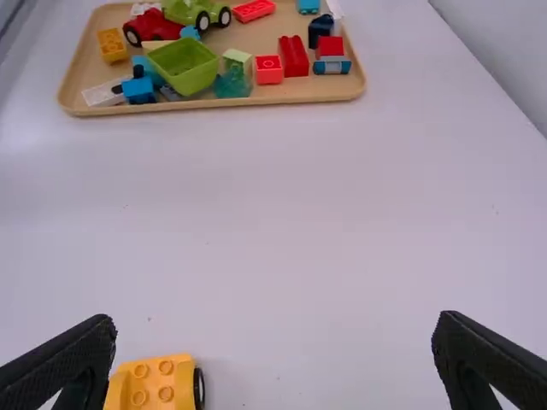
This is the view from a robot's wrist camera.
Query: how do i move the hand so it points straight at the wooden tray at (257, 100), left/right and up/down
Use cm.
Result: Left: 2.3 cm and up: 1.5 cm
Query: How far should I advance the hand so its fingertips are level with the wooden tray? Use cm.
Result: 34.8 cm
